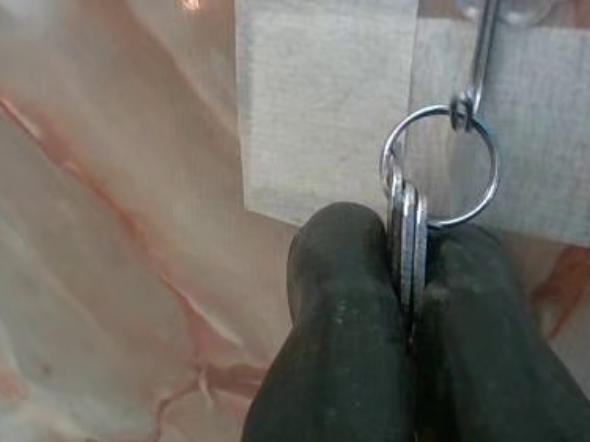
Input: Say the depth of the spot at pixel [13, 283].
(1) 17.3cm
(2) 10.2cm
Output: (1) 17.3cm
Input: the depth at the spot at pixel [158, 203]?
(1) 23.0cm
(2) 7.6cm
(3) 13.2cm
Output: (3) 13.2cm
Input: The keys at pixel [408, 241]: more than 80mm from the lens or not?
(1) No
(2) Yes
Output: (2) Yes
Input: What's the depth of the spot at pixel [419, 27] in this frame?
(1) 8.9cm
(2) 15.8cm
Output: (1) 8.9cm
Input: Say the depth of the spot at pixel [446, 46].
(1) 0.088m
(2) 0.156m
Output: (1) 0.088m
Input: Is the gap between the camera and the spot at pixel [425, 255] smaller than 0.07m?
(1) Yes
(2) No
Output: (2) No
